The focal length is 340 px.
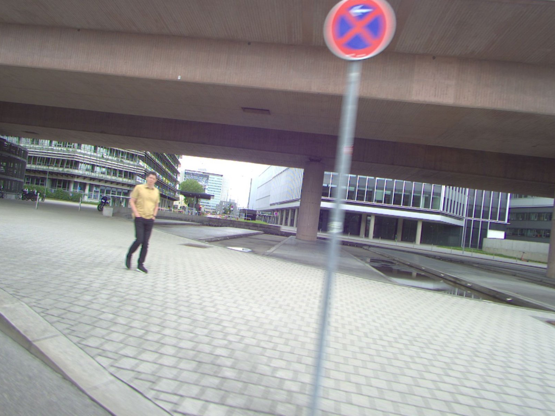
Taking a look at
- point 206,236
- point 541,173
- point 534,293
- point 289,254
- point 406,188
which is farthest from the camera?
point 406,188

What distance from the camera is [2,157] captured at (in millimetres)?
39669

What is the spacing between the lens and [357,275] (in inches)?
379

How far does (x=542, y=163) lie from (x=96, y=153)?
7820 cm

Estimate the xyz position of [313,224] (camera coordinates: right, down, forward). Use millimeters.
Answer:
(3417, 1461, 32180)

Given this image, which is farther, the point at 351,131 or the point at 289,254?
the point at 289,254

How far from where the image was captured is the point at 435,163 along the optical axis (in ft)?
103

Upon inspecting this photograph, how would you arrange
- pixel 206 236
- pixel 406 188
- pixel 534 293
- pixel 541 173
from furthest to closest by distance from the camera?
pixel 406 188 > pixel 541 173 > pixel 206 236 > pixel 534 293

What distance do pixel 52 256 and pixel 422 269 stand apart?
1681cm

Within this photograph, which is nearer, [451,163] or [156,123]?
[451,163]

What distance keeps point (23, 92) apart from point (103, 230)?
17.2 m

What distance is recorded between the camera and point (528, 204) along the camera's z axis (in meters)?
78.5

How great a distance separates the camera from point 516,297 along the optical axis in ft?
33.2

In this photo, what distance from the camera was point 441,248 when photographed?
192 ft

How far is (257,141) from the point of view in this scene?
32934mm

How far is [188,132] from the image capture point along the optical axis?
110ft

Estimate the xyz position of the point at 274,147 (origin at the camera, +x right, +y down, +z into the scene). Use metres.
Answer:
(-0.29, -5.54, 32.74)

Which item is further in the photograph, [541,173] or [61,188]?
[61,188]

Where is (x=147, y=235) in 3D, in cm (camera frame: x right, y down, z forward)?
(-246, 50, 648)

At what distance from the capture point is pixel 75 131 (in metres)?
35.1

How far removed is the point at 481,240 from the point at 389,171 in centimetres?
4454

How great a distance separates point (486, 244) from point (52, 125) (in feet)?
214

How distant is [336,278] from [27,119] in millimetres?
39777
